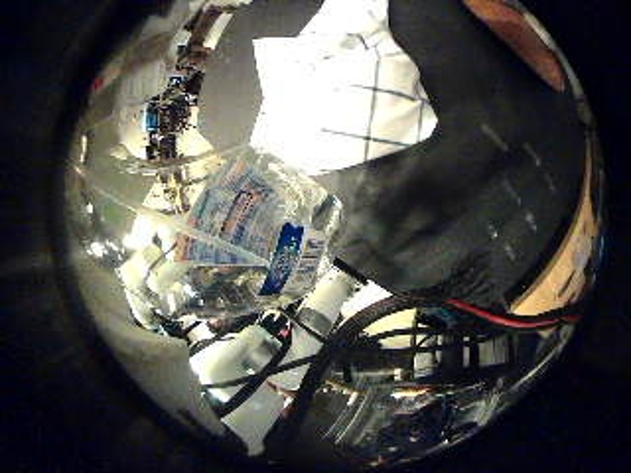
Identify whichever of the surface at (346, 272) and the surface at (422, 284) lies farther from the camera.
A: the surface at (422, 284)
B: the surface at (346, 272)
B
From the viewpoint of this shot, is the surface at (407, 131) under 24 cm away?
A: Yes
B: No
A
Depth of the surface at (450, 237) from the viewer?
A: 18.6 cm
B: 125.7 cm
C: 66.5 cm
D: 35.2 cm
A
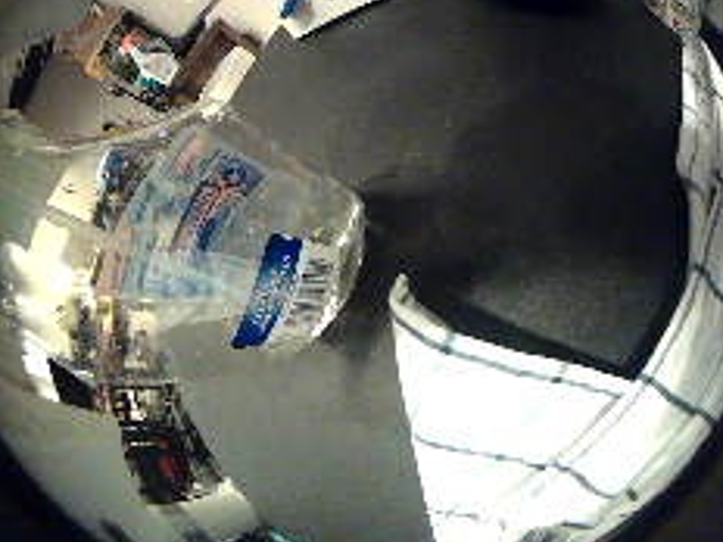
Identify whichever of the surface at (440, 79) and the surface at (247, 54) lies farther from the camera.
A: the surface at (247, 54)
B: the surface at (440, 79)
A
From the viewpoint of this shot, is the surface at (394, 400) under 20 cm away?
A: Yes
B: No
A
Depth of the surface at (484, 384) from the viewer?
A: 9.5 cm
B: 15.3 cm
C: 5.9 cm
A
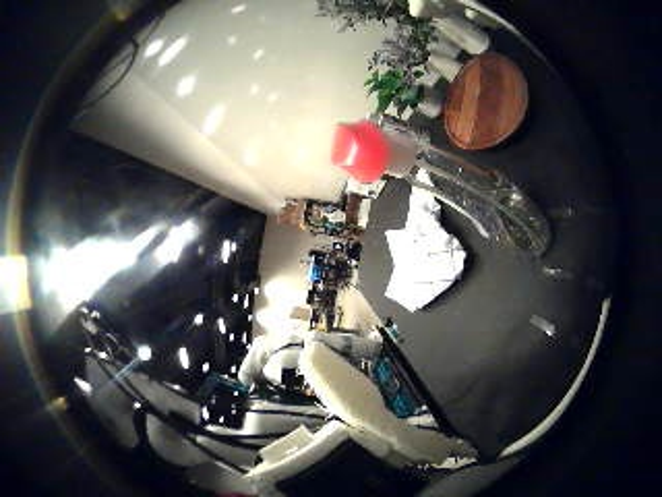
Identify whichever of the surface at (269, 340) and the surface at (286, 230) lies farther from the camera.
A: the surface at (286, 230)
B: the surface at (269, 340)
A
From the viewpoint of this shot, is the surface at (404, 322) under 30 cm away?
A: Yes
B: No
B
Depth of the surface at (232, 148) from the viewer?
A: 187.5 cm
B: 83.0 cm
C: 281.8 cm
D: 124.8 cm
D
